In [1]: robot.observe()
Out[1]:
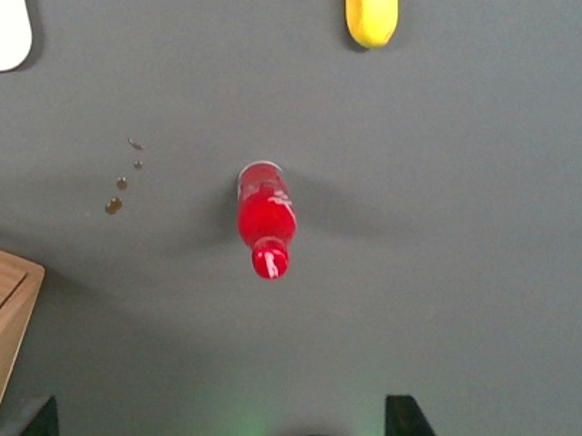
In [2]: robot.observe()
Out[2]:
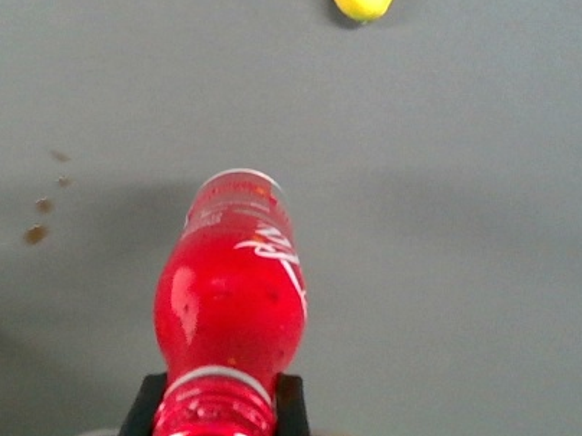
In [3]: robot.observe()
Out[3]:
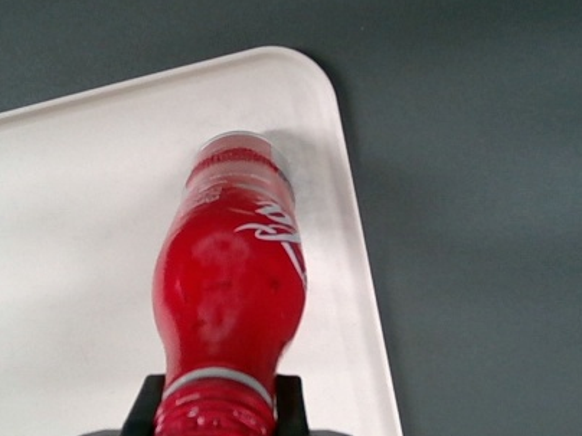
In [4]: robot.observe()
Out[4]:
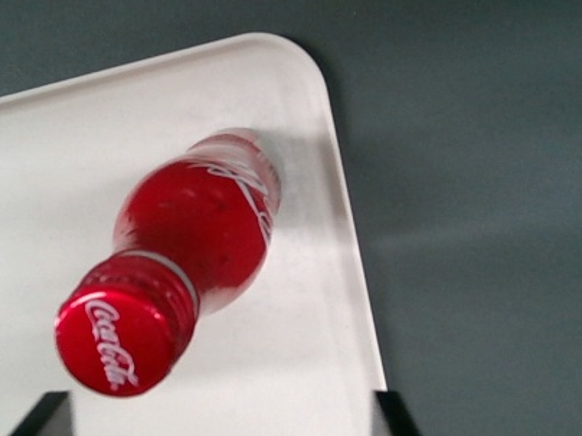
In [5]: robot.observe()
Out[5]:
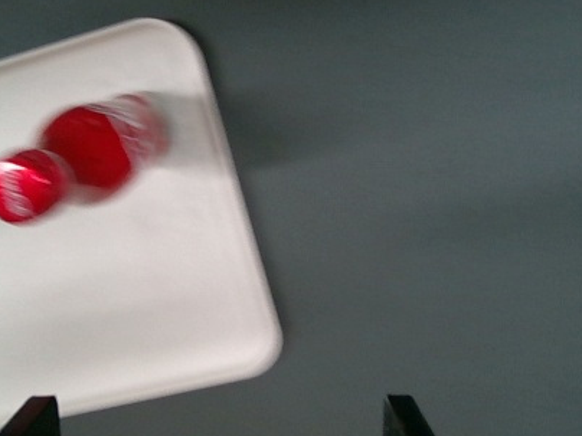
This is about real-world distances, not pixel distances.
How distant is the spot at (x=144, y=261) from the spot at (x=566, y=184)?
My estimate is 304 mm.
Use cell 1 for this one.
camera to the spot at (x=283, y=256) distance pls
Roughly 428 mm.
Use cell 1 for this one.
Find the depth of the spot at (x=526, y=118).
Approximately 594 mm.
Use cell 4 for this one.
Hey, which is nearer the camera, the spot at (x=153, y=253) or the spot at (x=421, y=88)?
The spot at (x=153, y=253), it seems.
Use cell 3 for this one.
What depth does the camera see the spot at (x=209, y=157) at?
Maybe 245 mm.
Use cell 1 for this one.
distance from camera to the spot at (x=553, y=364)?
About 721 mm from the camera.
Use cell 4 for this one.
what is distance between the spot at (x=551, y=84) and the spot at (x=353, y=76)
Best guess: 96 mm.
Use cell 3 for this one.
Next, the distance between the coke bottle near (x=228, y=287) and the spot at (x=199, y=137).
About 171 mm apart.
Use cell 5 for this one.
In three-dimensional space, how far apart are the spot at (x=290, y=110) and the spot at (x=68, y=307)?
I get 222 mm.
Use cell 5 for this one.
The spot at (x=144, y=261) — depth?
About 402 mm from the camera.
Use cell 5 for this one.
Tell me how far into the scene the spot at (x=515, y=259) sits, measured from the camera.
It's 414 mm away.
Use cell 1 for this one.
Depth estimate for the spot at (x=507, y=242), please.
Estimated at 648 mm.
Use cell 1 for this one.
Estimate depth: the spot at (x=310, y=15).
Approximately 533 mm.
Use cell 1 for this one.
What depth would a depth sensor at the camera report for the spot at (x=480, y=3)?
It's roughly 546 mm from the lens.
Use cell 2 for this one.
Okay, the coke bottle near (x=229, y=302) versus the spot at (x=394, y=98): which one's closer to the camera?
The nearer one is the coke bottle near (x=229, y=302).
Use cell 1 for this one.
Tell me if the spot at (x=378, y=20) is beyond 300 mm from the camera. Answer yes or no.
yes
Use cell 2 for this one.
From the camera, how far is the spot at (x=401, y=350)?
That's 519 mm.
